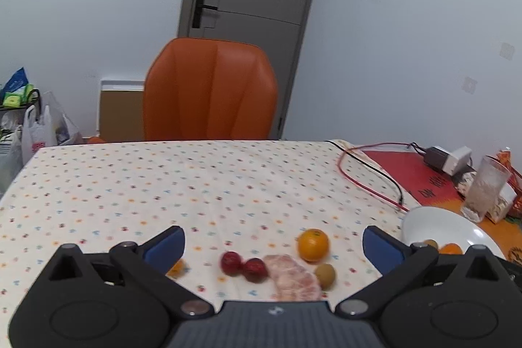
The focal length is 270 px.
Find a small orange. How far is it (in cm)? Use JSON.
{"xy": [313, 241], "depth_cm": 30.0}
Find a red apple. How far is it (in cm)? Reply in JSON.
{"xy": [255, 271], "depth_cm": 26.4}
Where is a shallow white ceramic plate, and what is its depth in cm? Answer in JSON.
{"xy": [441, 225], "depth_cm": 38.2}
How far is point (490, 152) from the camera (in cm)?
70.7
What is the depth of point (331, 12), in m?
1.518
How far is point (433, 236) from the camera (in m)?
0.372
